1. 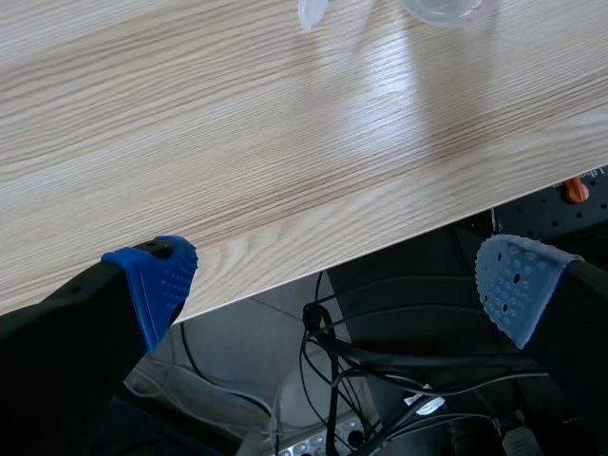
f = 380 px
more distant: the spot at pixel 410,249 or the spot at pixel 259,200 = the spot at pixel 410,249
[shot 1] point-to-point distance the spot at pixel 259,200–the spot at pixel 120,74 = 12.8 centimeters
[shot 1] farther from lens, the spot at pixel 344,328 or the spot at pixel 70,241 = the spot at pixel 344,328
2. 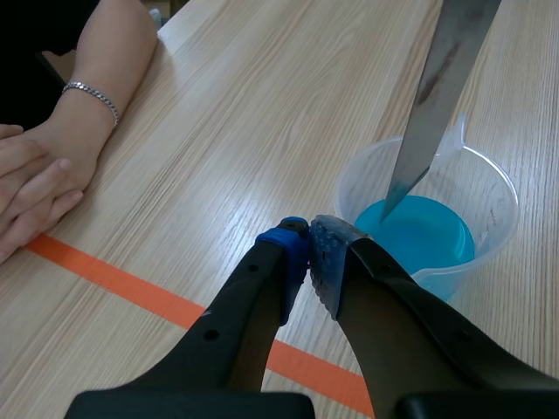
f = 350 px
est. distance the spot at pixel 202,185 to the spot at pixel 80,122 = 16.1 centimeters
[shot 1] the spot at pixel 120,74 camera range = 24.3 centimeters
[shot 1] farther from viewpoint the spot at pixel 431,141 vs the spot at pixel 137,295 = the spot at pixel 431,141
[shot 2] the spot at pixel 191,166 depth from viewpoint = 35.7 centimeters
